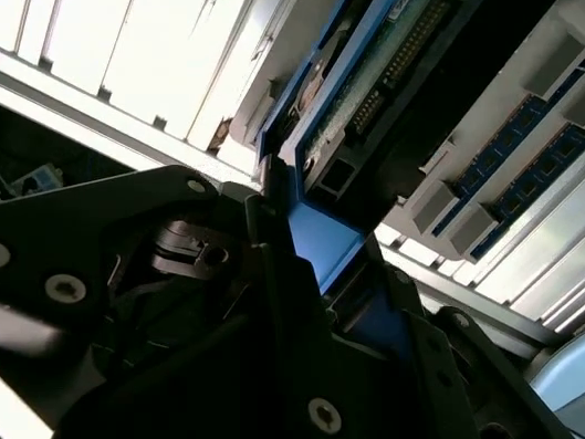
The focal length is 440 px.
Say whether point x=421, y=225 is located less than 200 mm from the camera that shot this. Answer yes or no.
No.

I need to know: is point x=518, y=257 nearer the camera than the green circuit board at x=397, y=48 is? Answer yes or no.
No.

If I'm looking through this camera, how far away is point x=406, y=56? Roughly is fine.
Roughly 112 mm.

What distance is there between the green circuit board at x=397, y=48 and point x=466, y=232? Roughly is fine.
Roughly 238 mm.

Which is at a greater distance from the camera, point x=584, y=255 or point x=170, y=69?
Point x=584, y=255.

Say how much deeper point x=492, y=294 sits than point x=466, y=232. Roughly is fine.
Roughly 51 mm.

